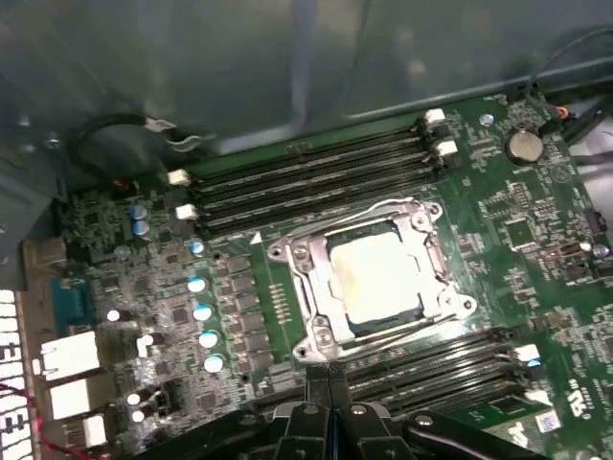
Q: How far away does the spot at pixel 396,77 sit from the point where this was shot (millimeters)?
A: 195 mm
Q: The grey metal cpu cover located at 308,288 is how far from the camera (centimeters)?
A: 20.3 cm
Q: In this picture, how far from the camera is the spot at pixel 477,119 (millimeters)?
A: 235 mm
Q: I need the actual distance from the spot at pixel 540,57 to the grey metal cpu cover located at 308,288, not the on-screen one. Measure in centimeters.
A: 18.6 cm
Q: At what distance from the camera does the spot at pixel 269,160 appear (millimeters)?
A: 218 mm
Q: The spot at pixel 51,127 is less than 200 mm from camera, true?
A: yes
